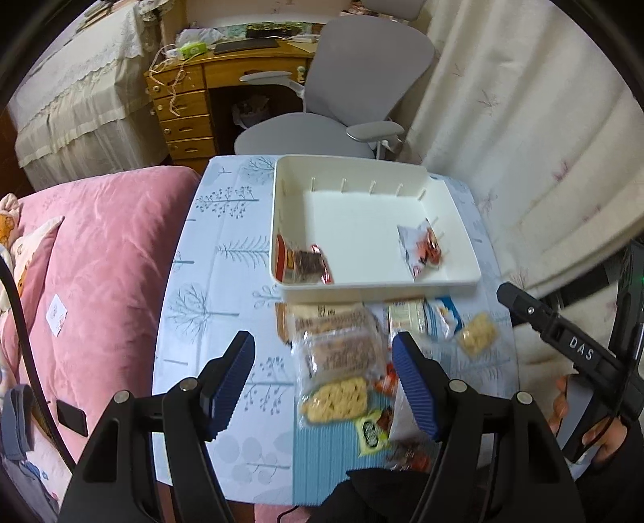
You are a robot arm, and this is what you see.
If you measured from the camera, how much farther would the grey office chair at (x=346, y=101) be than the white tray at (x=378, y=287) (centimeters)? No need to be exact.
44
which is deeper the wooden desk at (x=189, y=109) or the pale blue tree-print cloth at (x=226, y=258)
wooden desk
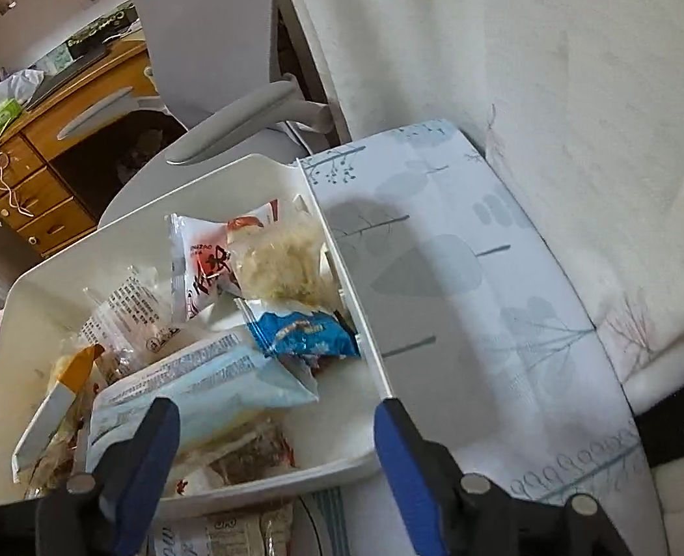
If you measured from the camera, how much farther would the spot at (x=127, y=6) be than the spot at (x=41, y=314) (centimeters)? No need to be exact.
71
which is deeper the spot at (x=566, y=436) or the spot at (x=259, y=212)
spot at (x=259, y=212)
